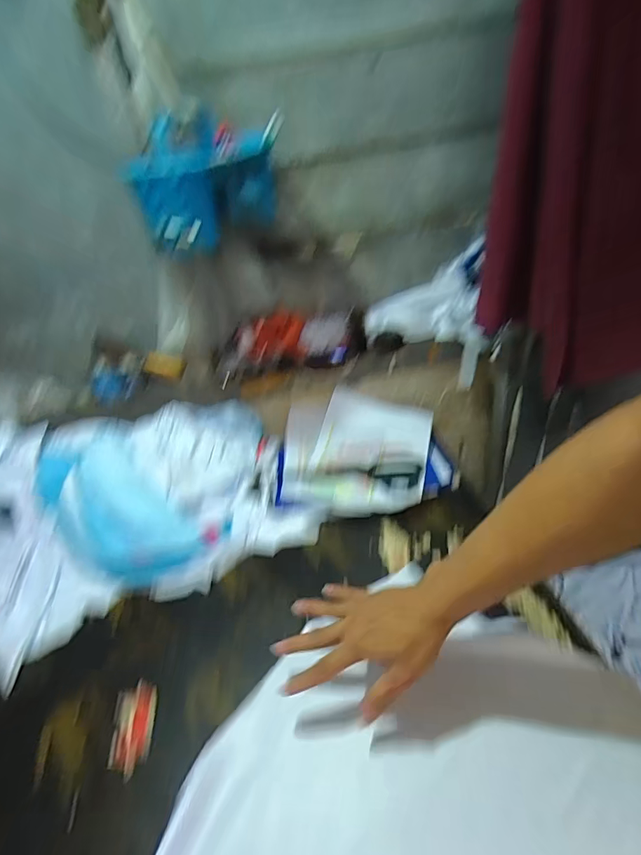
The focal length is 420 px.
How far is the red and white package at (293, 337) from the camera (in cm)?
86.9
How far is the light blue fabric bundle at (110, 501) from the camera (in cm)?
70.2
